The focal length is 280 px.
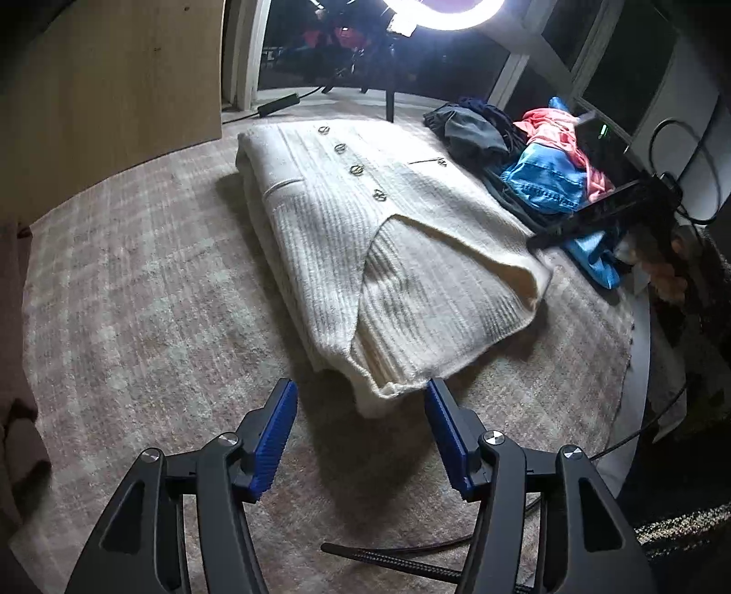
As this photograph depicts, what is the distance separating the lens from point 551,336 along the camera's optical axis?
0.225 m

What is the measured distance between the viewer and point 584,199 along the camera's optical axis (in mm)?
287

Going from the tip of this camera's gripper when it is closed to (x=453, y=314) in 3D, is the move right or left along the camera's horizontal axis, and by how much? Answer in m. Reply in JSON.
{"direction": "right", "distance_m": 0.055}

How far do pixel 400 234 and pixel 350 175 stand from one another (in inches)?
2.55

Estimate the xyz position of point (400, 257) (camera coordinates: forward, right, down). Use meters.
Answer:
(0.167, 0.023, -0.030)

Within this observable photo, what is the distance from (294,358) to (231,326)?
4.4 centimetres

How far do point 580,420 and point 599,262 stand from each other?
0.249m

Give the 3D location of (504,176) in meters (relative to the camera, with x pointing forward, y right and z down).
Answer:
(0.335, 0.203, -0.187)

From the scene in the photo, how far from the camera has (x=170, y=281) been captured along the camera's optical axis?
6.24 inches

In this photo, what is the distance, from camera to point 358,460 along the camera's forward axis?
134 mm

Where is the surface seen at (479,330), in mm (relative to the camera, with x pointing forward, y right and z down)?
(162, 72, 14)

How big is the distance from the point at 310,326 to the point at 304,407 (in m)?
0.045

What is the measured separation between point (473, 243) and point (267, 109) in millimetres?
362

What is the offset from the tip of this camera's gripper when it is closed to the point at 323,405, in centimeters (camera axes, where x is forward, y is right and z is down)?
(1.6, -2.1, 1.9)

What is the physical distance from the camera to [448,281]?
171mm

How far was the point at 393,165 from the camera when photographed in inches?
8.42

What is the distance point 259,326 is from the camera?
0.161m

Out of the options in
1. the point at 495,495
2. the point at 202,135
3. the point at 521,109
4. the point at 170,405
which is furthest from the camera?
the point at 521,109

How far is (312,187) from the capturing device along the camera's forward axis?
0.577ft

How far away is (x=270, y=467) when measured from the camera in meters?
0.077

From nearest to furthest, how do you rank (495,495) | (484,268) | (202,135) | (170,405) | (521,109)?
(495,495), (170,405), (484,268), (202,135), (521,109)

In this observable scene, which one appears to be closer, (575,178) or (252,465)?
(252,465)

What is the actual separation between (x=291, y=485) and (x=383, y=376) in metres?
0.075

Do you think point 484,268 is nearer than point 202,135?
Yes

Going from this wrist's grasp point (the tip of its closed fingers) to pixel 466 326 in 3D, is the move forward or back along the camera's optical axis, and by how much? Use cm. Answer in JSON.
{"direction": "forward", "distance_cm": 3.0}

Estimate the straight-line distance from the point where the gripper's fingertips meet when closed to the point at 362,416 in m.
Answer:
0.031

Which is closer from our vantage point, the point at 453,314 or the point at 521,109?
the point at 453,314
